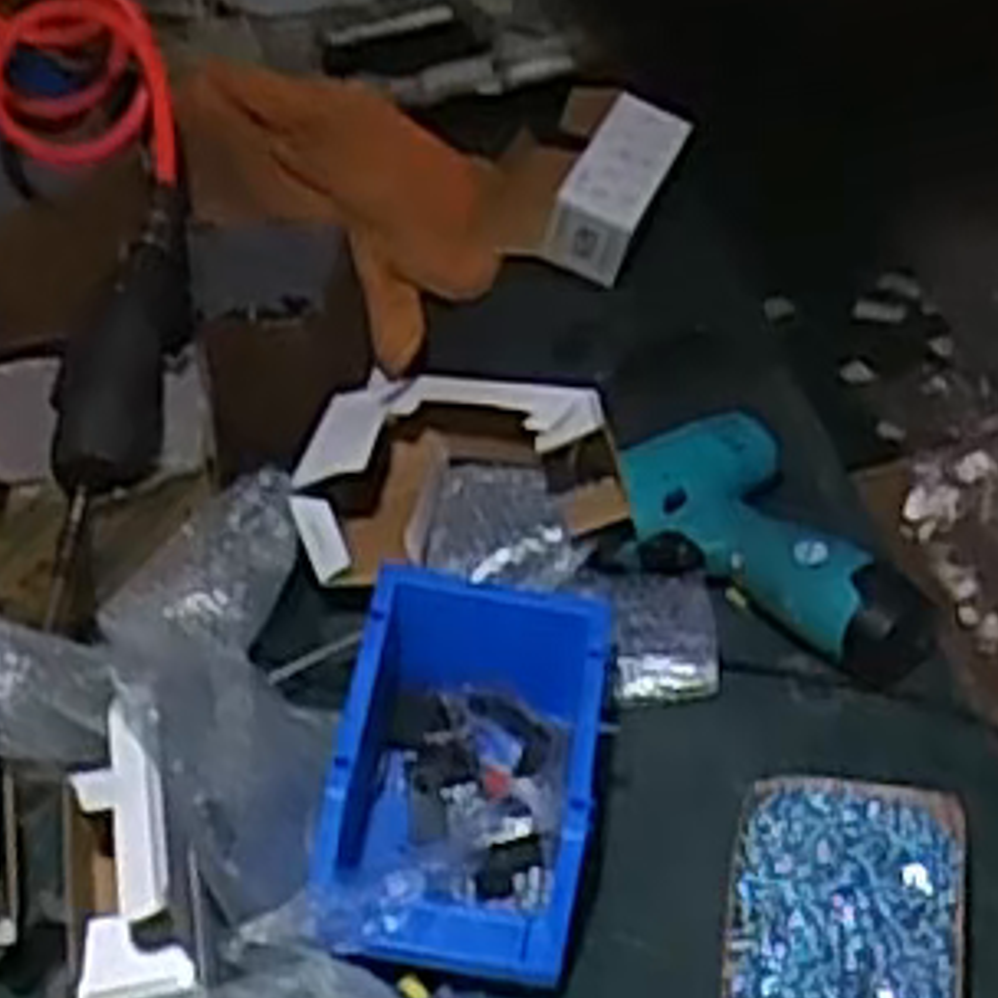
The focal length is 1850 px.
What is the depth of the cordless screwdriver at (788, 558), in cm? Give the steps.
Edge pixels: (656, 434), (888, 683)
Physical size across the view ≈ 17.7 cm
Size in the image = √((888 - 656)² + (683 - 434)²) = 340 px
Distance from the camera = focal length · physical size / size in the image = 1850 · 17.7 / 340 = 96.3 cm
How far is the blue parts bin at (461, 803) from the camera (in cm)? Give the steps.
Edge pixels: (502, 586), (430, 971)
Physical size across the view ≈ 17.8 cm
Size in the image = √((502 - 430)² + (971 - 586)²) = 392 px
Distance from the camera = focal length · physical size / size in the image = 1850 · 17.8 / 392 = 84.0 cm
